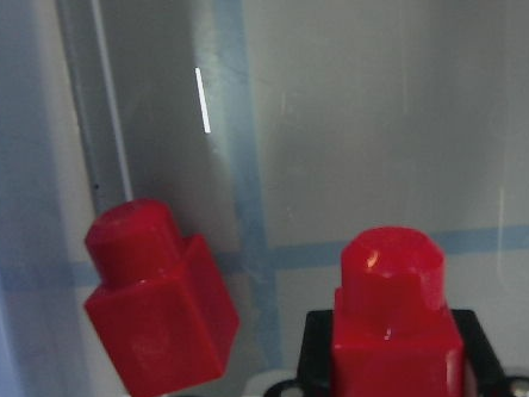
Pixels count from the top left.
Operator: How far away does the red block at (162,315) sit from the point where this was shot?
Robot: 16.5 centimetres
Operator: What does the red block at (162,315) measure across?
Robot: 4.1 centimetres
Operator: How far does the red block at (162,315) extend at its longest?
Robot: 6.0 centimetres
